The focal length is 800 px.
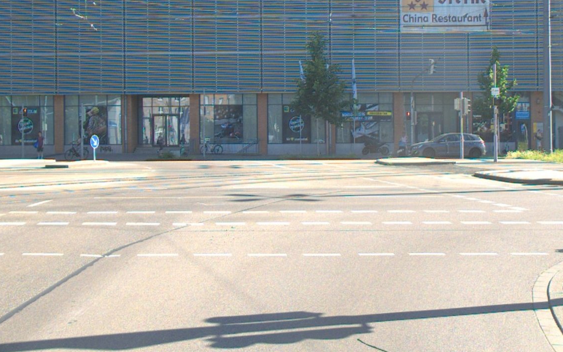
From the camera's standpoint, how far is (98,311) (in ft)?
22.6

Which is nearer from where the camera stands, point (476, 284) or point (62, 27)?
point (476, 284)

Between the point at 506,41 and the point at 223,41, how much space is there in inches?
872

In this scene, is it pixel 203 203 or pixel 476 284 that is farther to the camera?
pixel 203 203

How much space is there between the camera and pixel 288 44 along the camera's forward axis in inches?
2452

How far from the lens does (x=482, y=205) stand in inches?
638

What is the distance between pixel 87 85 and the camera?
63.1m

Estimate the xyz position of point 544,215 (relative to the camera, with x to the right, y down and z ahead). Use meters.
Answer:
(4.88, 0.69, 14.75)

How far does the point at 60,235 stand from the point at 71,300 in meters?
4.42

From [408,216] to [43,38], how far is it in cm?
5454

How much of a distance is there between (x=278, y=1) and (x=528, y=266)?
179 feet

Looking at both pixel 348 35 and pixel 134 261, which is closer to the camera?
pixel 134 261

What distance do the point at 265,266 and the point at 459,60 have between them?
55031 millimetres

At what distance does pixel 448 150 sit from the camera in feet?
146

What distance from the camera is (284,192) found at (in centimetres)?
1906

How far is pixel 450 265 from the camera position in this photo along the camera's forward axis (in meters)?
9.46

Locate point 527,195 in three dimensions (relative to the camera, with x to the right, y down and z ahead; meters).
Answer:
(5.65, 0.44, 18.32)

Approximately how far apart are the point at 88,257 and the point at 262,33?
53772mm

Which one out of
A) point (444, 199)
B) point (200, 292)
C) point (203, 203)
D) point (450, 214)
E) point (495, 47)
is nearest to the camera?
point (200, 292)

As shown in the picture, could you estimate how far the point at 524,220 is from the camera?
44.8 ft

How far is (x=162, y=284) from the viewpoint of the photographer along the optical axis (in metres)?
8.24

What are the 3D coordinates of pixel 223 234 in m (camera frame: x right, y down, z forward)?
(-0.85, 0.81, 11.82)

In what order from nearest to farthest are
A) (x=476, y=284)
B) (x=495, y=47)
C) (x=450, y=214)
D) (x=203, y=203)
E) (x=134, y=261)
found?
(x=476, y=284), (x=134, y=261), (x=450, y=214), (x=203, y=203), (x=495, y=47)
